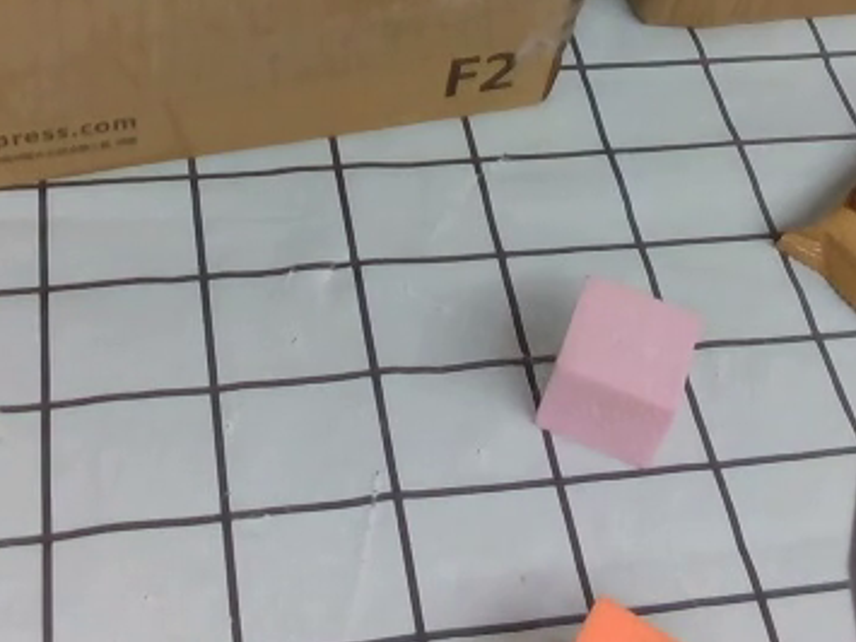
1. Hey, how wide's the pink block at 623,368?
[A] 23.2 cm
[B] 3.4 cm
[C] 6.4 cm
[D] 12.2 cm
[B]
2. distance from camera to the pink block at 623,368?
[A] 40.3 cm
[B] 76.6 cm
[A]
